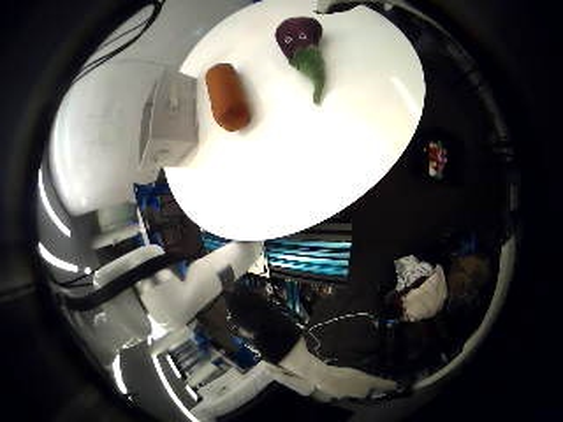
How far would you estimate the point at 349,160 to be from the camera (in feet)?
0.630

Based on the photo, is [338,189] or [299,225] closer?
[338,189]

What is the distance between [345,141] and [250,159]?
7.70 inches

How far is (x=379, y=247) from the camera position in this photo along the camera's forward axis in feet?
1.295

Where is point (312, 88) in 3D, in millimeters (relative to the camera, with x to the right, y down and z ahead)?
(61, -221, 186)

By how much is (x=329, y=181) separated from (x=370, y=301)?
4.267 ft

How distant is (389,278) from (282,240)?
0.542m

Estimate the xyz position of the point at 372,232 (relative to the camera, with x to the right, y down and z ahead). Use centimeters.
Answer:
(32.0, 8.5, 39.5)

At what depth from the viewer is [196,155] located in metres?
0.378

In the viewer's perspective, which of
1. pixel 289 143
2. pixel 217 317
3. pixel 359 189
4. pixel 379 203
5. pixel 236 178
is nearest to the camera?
pixel 359 189

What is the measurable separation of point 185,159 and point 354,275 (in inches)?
31.51

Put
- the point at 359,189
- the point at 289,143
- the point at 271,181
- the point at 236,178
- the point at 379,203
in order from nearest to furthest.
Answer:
the point at 359,189 → the point at 289,143 → the point at 271,181 → the point at 236,178 → the point at 379,203

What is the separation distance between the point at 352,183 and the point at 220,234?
37.8cm

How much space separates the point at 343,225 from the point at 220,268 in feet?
0.981

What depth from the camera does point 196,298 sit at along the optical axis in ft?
0.656

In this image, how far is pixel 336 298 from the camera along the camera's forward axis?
3.371ft

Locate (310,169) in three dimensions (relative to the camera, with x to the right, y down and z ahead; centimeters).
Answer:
(5.5, -6.9, 22.6)

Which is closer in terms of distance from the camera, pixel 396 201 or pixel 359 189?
pixel 359 189

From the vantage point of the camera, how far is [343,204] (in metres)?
0.211

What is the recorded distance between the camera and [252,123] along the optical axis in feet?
0.851

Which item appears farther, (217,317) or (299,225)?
(217,317)

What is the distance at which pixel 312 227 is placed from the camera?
0.317 meters

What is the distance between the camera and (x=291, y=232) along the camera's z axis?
10.69 inches
